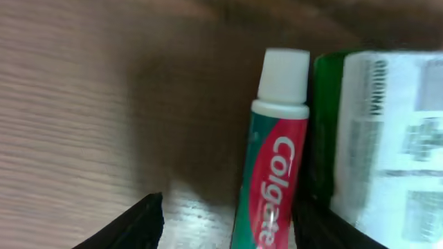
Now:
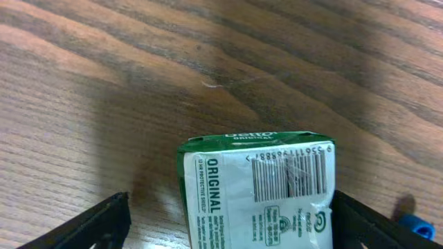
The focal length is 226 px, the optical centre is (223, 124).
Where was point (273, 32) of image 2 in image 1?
out of view
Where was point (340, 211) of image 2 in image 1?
on the gripper
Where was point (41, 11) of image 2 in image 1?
out of view
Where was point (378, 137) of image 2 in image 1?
out of view
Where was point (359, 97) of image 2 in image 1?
out of view
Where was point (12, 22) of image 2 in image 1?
out of view
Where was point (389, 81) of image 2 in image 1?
out of view
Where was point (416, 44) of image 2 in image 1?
out of view
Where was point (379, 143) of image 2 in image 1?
out of view
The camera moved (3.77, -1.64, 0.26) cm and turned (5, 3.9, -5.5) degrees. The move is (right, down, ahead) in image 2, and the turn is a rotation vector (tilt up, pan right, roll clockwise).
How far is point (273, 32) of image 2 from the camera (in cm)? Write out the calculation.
In image 1: out of view, so can't triangulate
Depth by eye ~ 9.6 cm
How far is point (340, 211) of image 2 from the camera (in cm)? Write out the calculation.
In image 1: it moves with the camera, so can't triangulate
Depth by eye ~ 8.3 cm
